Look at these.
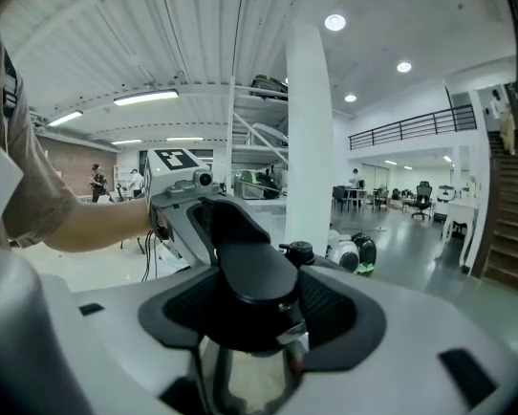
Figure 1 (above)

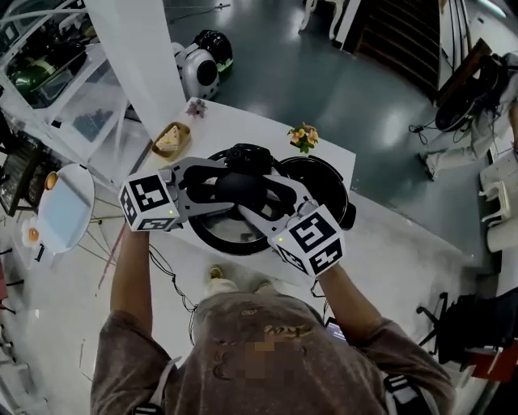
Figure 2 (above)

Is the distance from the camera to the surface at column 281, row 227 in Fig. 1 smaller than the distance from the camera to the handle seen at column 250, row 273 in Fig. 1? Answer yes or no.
no
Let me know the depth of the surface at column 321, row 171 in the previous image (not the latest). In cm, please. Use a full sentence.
The z-distance from the camera to the surface at column 321, row 171 in the previous image (not the latest) is 89 centimetres.
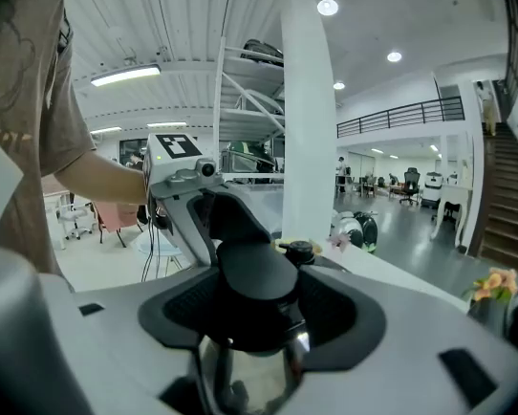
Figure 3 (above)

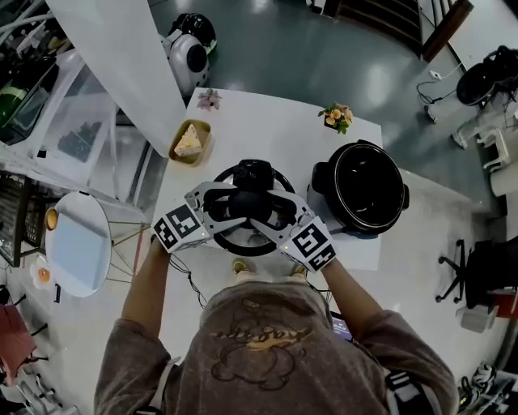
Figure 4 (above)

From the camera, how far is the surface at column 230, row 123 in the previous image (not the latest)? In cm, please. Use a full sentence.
The camera's distance to the surface at column 230, row 123 in the previous image (not the latest) comes out to 103 centimetres.
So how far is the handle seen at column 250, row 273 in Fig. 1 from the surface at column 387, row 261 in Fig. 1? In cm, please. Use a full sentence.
Between the handle seen at column 250, row 273 in Fig. 1 and the surface at column 387, row 261 in Fig. 1, the distance is 217 centimetres.
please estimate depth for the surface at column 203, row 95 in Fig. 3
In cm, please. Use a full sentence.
The surface at column 203, row 95 in Fig. 3 lies at roughly 272 centimetres from the camera.
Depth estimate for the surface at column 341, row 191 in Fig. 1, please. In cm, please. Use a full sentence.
In camera coordinates, the surface at column 341, row 191 in Fig. 1 has a depth of 437 centimetres.
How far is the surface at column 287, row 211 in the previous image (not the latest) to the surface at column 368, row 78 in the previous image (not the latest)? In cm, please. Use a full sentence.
Going straight from the surface at column 287, row 211 in the previous image (not the latest) to the surface at column 368, row 78 in the previous image (not the latest) covers 706 centimetres.
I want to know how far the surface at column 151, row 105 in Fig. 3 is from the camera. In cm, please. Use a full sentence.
The surface at column 151, row 105 in Fig. 3 appears at a camera distance of 276 centimetres.
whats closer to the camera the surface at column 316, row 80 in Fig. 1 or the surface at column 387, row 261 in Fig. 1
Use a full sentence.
Of the surface at column 316, row 80 in Fig. 1 and the surface at column 387, row 261 in Fig. 1, the camera is closer to the surface at column 316, row 80 in Fig. 1.
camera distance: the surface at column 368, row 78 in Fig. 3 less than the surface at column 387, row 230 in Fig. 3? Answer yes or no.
no
